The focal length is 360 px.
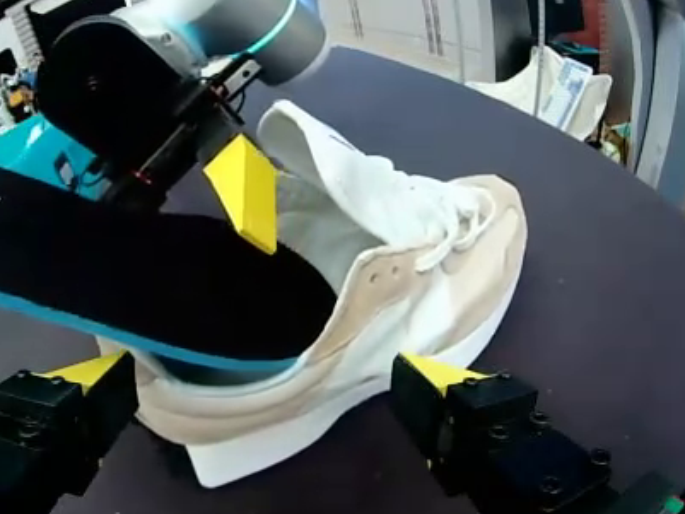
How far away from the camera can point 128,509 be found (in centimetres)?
15.1

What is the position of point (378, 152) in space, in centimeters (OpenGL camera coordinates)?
(4.6, 12.3, -42.1)

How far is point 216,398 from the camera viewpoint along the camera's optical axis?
12.8 cm

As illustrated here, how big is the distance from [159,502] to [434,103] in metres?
0.582

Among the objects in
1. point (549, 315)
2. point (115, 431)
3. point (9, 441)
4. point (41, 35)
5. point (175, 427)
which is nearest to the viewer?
point (9, 441)

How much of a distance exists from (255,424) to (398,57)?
4203 millimetres

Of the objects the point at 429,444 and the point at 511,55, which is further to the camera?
the point at 511,55

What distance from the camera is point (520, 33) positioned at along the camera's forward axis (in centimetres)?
152.8

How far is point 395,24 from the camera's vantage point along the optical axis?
148.14 inches

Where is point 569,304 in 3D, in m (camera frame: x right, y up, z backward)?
(0.173, -0.039, -0.232)

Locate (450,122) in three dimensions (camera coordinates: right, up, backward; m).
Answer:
(0.156, 0.179, -0.461)

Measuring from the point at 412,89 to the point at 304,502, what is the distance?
601 millimetres

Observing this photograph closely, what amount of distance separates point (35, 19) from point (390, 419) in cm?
832.2

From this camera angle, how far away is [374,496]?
16.3 centimetres

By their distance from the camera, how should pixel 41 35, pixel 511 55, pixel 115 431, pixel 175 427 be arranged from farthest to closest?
1. pixel 41 35
2. pixel 511 55
3. pixel 175 427
4. pixel 115 431

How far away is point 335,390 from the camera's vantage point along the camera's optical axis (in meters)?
0.152

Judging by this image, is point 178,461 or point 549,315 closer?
point 178,461

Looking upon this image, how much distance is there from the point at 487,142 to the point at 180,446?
0.440 m

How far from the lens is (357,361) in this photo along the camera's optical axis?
14.8cm

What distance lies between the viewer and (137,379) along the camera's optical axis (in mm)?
121

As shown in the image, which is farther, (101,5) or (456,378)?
(101,5)

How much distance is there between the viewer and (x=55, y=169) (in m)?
0.330

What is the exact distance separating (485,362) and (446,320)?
0.074 m
